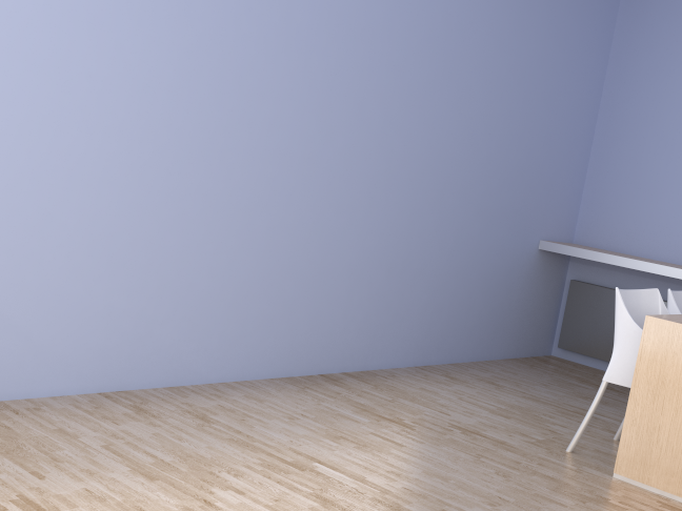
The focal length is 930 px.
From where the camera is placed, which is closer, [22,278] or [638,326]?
[22,278]

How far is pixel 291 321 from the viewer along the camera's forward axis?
477 cm

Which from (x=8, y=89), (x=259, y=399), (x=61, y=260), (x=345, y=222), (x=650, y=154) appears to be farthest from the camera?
(x=650, y=154)

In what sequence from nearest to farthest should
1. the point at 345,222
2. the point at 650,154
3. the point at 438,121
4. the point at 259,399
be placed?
the point at 259,399, the point at 345,222, the point at 438,121, the point at 650,154

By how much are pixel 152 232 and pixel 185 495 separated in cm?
141

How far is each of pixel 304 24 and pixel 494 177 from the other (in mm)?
1859

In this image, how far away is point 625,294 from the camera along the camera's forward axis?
170 inches

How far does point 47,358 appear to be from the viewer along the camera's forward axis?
383 cm

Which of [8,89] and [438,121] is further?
[438,121]

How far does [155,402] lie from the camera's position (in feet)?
13.2

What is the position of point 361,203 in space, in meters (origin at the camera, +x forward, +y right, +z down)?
(5.00, 0.11, -0.28)

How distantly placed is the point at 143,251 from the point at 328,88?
50.4 inches

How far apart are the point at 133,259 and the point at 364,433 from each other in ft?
4.06

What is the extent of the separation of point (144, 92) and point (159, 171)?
1.12ft

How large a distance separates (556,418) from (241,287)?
70.2 inches

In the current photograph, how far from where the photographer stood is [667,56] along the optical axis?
627 cm

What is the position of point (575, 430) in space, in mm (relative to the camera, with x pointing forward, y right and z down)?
(4636, 1187, 888)

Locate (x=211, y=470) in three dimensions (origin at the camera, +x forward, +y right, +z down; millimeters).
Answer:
(3277, -454, 754)

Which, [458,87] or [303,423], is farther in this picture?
[458,87]

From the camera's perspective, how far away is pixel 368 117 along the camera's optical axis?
4.91m

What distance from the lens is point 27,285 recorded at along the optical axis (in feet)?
12.2

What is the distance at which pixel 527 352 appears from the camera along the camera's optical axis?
6530 millimetres

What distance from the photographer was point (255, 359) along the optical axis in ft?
15.2
